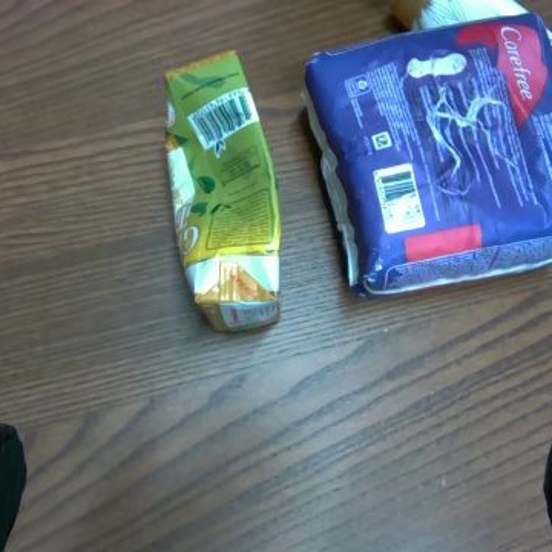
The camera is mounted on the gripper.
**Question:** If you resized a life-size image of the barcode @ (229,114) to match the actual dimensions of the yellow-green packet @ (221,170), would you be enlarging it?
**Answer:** yes

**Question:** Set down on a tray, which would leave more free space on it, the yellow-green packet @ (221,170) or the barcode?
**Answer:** the barcode

